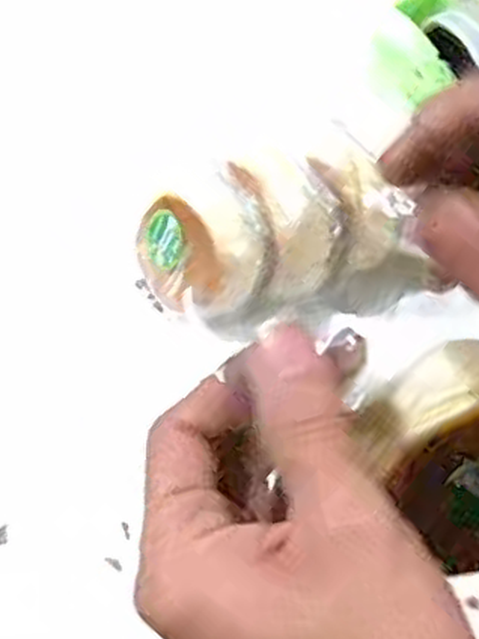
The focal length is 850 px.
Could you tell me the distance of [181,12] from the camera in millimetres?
674

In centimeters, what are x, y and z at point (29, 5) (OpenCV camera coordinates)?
(-17.6, -26.5, 71.7)

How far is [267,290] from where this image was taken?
0.486 meters

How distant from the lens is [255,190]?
0.478 m

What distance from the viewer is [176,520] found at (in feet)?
0.695

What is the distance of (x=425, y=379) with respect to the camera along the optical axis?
251mm

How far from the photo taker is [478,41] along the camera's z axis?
45.1 cm

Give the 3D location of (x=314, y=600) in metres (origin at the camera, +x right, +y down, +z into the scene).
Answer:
(0.017, 0.062, 0.193)

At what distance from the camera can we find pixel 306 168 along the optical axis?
1.576ft

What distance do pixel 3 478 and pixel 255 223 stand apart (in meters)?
0.203

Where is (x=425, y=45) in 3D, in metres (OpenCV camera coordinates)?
(0.107, -0.157, 0.475)

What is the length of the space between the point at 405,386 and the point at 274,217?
0.241 metres

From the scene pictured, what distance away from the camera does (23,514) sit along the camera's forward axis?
0.492 m

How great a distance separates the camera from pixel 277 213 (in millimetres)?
477
